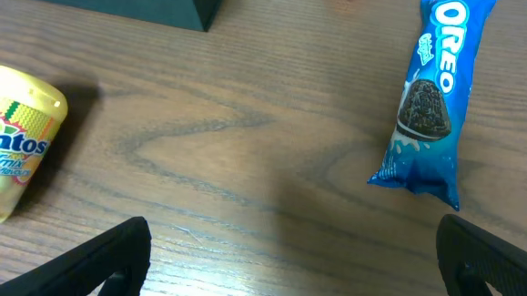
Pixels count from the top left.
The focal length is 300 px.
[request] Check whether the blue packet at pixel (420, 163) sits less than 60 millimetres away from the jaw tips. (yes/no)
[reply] No
